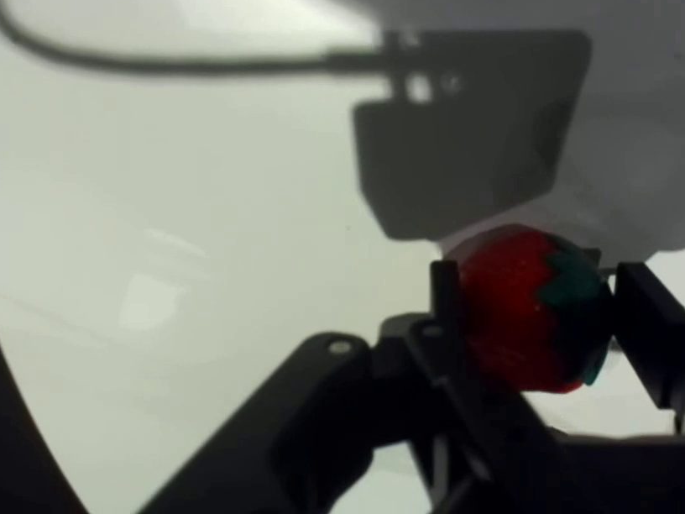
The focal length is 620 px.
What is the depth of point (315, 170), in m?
0.175
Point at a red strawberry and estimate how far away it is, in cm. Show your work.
Pixel: (506, 313)
Edge pixels: (533, 229), (542, 392)
Size in the image = sqrt((542 - 533)**2 + (392 - 229)**2) = 163 px
Actual size ~ 4.2 cm
Depth = focal length * actual size / size in the image = 620 * 4.2 / 163 = 16.0 cm
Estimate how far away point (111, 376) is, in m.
0.223
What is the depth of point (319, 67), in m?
0.158
